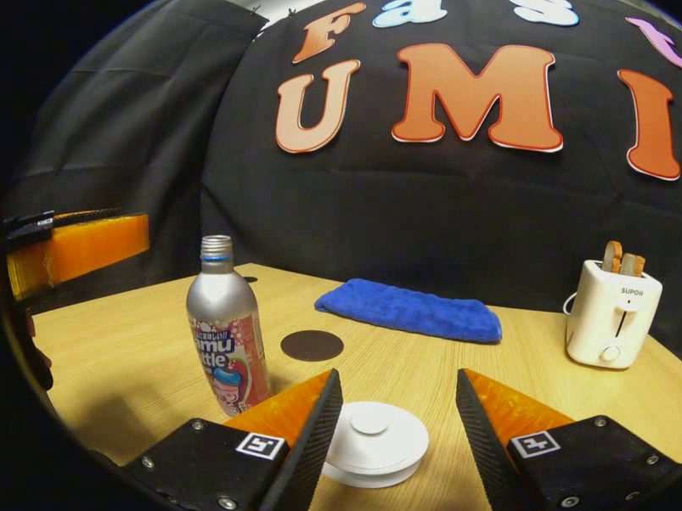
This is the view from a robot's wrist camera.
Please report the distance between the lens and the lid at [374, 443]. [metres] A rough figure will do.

Around 0.14m.

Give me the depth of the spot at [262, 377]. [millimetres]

Around 217mm.

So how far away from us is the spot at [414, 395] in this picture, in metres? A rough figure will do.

Around 0.27m.

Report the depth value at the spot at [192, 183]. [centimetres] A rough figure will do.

Around 90cm.

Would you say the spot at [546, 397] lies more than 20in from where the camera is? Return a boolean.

False

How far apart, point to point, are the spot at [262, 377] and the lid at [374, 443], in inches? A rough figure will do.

Around 5in.

